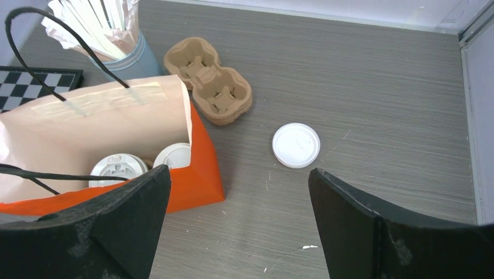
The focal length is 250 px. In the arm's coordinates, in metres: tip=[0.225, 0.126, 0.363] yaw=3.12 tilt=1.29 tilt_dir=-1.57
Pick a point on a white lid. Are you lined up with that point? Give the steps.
White lid: at (295, 139)
Spot straight below the gripper: (256, 228)
Offset right in the image ≈ 0.083 m
Offset up in the image ≈ 0.168 m
Image right, in the arm's axes = (cos(yaw), sin(yaw)) = (cos(3.12), sin(3.12)) = (-1.000, 0.022)
Image up, in the arm's axes = (-sin(yaw), cos(yaw)) = (-0.022, -1.000)
Move = offset right * image right + offset up * image up = 0.083 * (-1.000, 0.022) + 0.168 * (-0.022, -1.000) = (-0.087, -0.166) m
Goal = tip + move = (0.225, 0.126) + (-0.087, -0.166) = (0.138, -0.040) m
Length of the move = sqrt((-0.087)^2 + (-0.166)^2) = 0.187 m
Lined up (within 0.02 m)? 0.187 >= 0.02, so no
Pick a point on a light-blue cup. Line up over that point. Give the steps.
Light-blue cup: at (139, 66)
Spot straight below the gripper: (256, 228)
Offset right in the image ≈ -0.212 m
Offset up in the image ≈ 0.282 m
Image right, in the arm's axes = (cos(yaw), sin(yaw)) = (cos(3.12), sin(3.12)) = (-1.000, 0.022)
Image up, in the arm's axes = (-sin(yaw), cos(yaw)) = (-0.022, -1.000)
Move = offset right * image right + offset up * image up = -0.212 * (-1.000, 0.022) + 0.282 * (-0.022, -1.000) = (0.206, -0.287) m
Goal = tip + move = (0.225, 0.126) + (0.206, -0.287) = (0.431, -0.161) m
Length of the move = sqrt(0.206^2 + (-0.287)^2) = 0.353 m
Lined up before moving (within 0.02 m)? 0.353 >= 0.02, so no
